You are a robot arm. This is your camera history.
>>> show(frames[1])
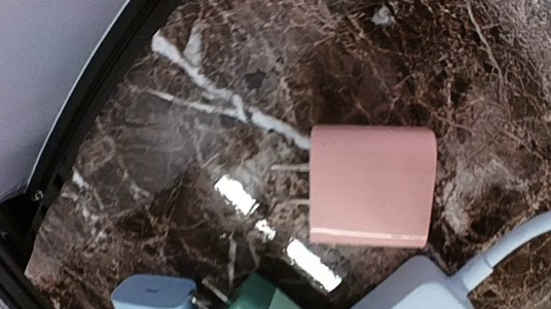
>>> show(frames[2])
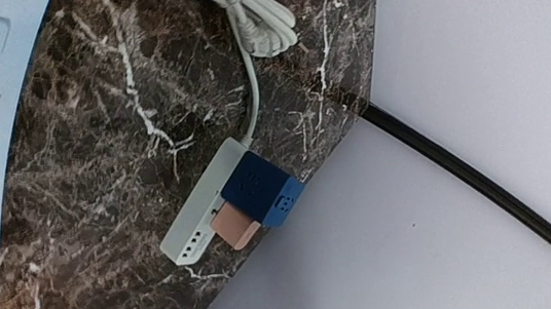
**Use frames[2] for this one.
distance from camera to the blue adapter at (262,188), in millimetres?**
364 millimetres

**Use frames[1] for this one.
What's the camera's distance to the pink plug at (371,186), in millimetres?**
113 millimetres

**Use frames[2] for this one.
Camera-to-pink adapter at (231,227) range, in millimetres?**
396 millimetres

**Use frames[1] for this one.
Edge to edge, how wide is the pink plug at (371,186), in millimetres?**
42 millimetres

